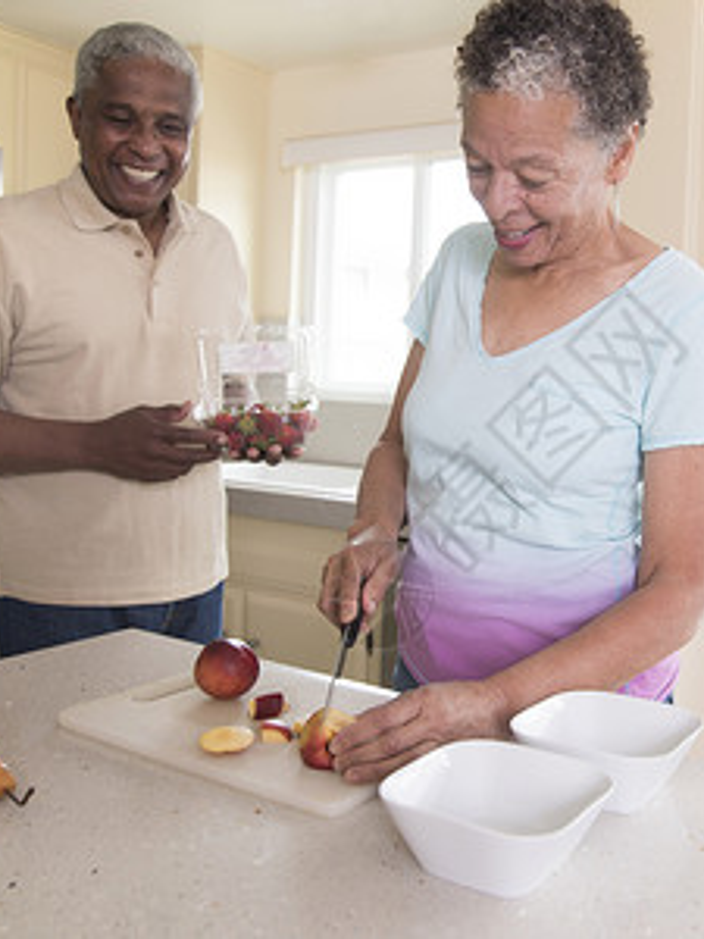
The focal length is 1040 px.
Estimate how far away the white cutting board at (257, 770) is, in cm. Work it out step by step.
Endpoints: (57, 718), (374, 792)
Physical span: about 29.6 cm
Span in pixels = sqrt((374 - 57)^2 + (792 - 718)^2) = 326 px
Distance = focal length * physical span / span in pixels = 1040 * 29.6 / 326 = 94.4 cm
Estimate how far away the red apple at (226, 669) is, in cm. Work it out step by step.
Endpoints: (193, 670), (260, 670)
Physical span: about 6.8 cm
Span in pixels = 260 - 193 = 67 px
Distance = focal length * physical span / span in pixels = 1040 * 6.8 / 67 = 105.6 cm
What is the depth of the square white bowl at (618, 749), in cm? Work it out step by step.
Endpoints: (535, 704), (655, 798)
Physical span: about 13.0 cm
Span in pixels = sqrt((655 - 535)^2 + (798 - 704)^2) = 152 px
Distance = focal length * physical span / span in pixels = 1040 * 13.0 / 152 = 88.9 cm
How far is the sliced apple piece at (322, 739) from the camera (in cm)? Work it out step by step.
Endpoints: (333, 707), (309, 768)
Physical span: about 5.6 cm
Span in pixels = sqrt((333 - 309)^2 + (768 - 707)^2) = 66 px
Distance = focal length * physical span / span in pixels = 1040 * 5.6 / 66 = 88.2 cm
